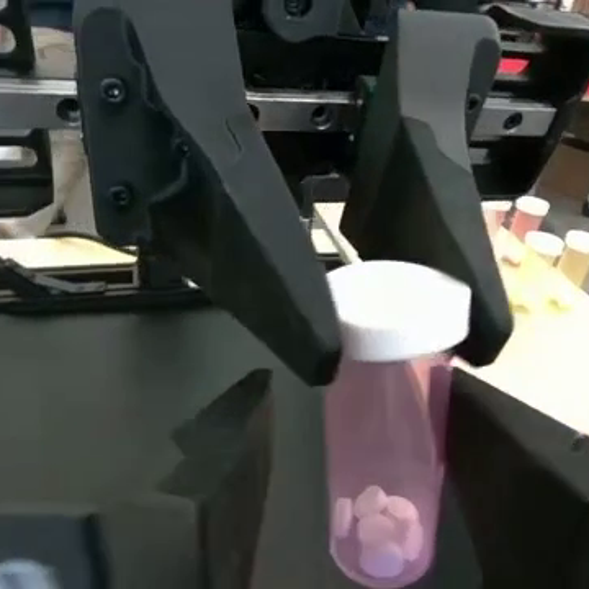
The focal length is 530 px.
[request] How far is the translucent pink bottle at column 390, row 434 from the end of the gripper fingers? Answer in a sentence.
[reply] The straight-line distance between the gripper tips and the translucent pink bottle at column 390, row 434 is 18mm.
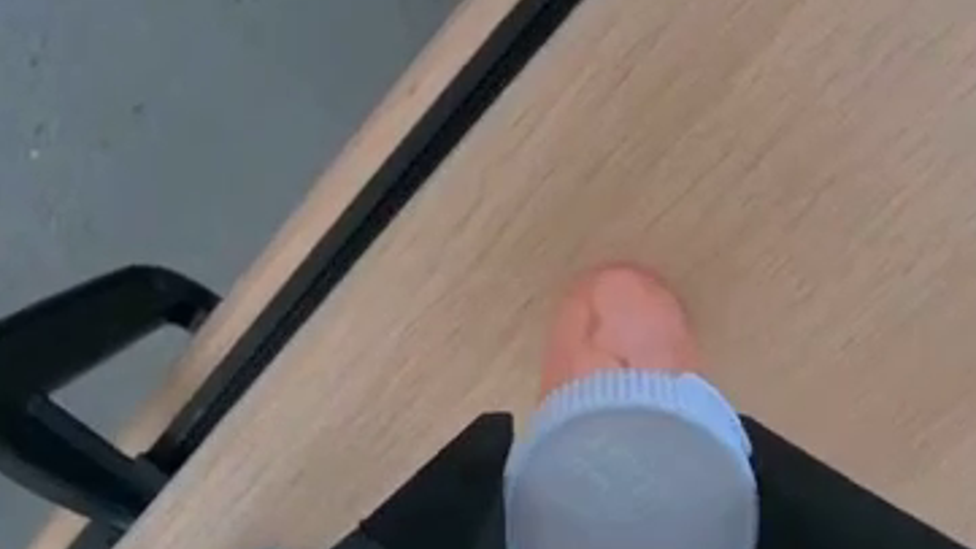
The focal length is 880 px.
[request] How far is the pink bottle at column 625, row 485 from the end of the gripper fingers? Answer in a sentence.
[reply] The straight-line distance between the gripper tips and the pink bottle at column 625, row 485 is 28mm.
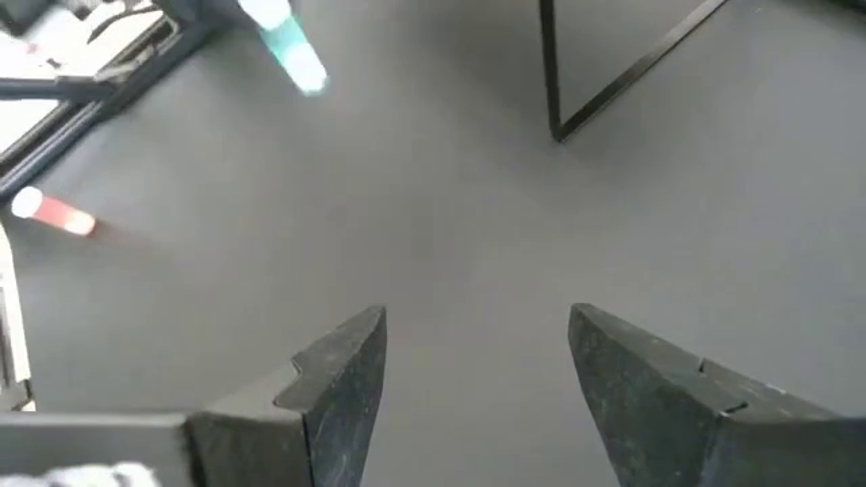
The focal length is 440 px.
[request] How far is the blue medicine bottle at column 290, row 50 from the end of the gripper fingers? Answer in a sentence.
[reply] The straight-line distance between the gripper tips and the blue medicine bottle at column 290, row 50 is 219mm.
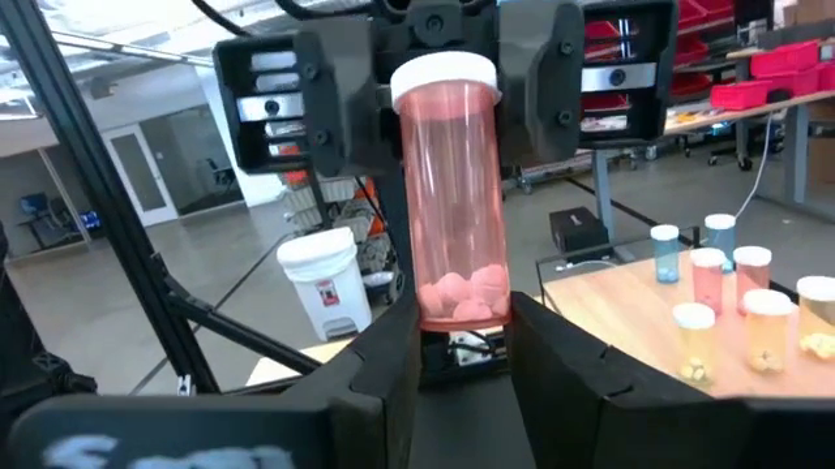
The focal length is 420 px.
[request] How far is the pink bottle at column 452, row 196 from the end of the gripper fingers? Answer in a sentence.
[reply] The straight-line distance between the gripper tips and the pink bottle at column 452, row 196 is 29mm.
